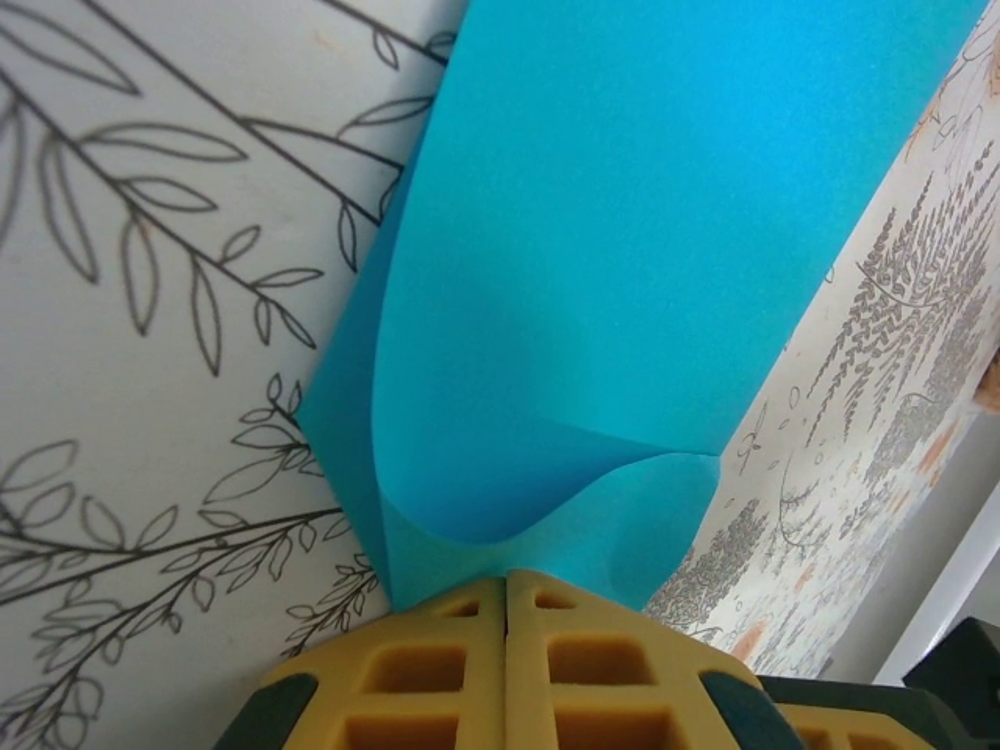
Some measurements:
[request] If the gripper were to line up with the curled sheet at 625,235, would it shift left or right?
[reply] Right
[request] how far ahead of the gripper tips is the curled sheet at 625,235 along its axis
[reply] 0.006 metres
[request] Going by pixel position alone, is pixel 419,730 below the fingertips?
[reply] Yes
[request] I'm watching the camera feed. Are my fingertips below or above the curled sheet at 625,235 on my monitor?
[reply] Below
